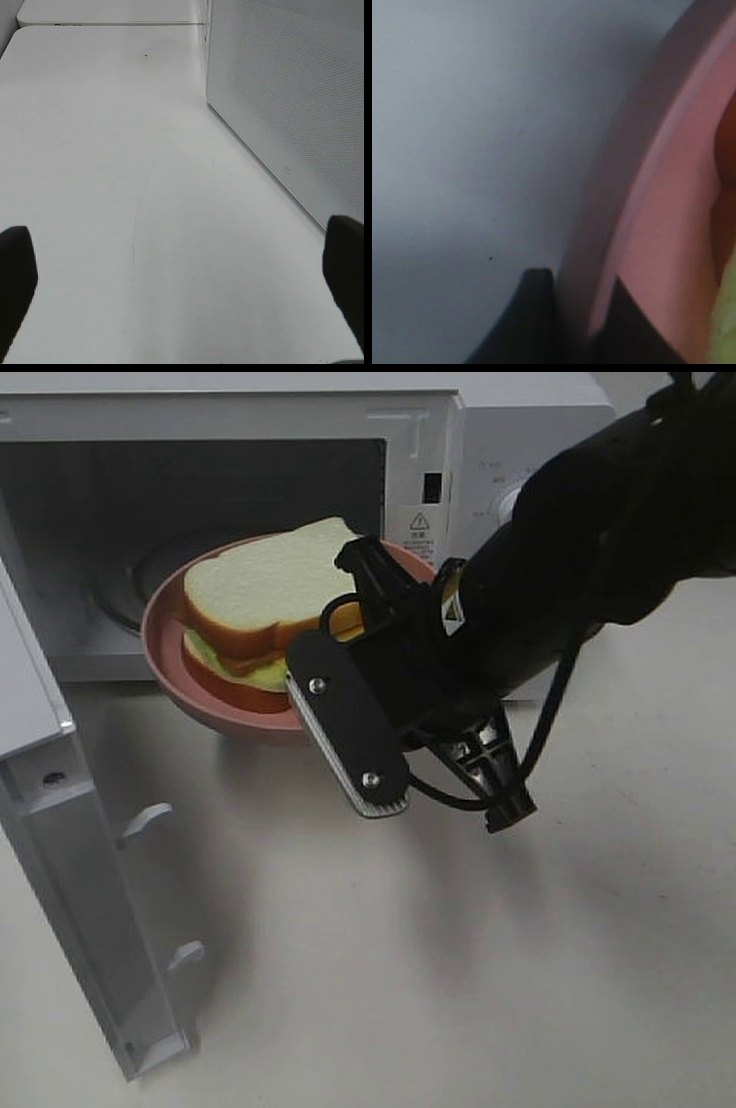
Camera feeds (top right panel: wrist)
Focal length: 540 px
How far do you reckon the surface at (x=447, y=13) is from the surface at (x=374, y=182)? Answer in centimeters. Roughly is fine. 7 cm
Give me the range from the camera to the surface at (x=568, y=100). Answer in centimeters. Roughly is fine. 25 cm
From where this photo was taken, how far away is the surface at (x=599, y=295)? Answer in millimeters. 91 mm
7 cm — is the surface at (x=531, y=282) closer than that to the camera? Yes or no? no
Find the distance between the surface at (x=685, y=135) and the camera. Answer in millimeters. 129 mm
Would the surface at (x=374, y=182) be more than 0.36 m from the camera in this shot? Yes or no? no
